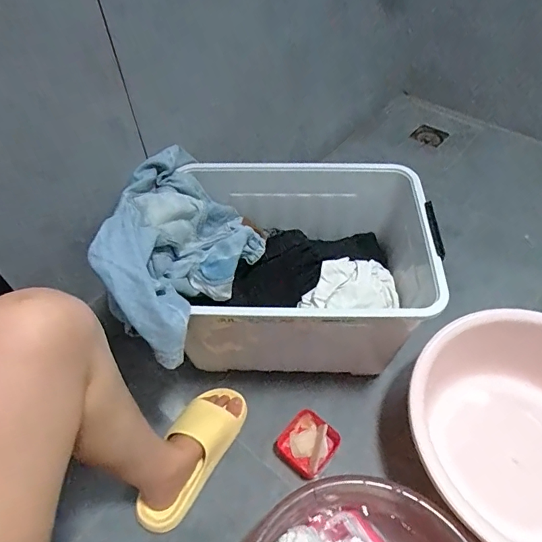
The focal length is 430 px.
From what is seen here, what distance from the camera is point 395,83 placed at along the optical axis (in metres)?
1.226

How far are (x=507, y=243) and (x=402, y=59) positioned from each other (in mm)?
578

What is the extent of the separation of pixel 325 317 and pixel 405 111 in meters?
0.934

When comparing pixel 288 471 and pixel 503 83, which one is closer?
pixel 288 471

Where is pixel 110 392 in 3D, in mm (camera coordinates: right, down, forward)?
(-181, 138, 484)

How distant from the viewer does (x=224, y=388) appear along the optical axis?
0.798 meters

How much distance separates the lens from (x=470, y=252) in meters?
1.033

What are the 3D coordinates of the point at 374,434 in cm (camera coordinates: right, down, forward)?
(18.3, 28.9, 75.8)

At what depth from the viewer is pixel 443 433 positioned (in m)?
0.794

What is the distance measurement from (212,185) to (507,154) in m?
0.945

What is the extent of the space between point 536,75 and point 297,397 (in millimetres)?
1152

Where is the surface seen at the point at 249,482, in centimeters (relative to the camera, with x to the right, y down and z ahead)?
(-3.8, 36.2, 73.4)

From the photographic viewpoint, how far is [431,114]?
1296 mm

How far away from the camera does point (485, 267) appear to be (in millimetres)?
1007

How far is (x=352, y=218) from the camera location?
83.8 cm

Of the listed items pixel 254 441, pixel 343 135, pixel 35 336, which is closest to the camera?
pixel 35 336

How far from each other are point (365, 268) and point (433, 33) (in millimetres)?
810

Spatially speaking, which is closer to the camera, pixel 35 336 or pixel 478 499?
pixel 35 336

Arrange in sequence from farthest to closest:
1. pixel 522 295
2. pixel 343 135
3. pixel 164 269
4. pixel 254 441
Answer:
pixel 343 135 > pixel 522 295 > pixel 254 441 > pixel 164 269

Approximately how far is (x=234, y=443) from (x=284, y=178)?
1.593 feet

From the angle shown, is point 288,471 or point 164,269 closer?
point 164,269

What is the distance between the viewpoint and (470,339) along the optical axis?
1013 mm

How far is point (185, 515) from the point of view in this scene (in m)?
0.687
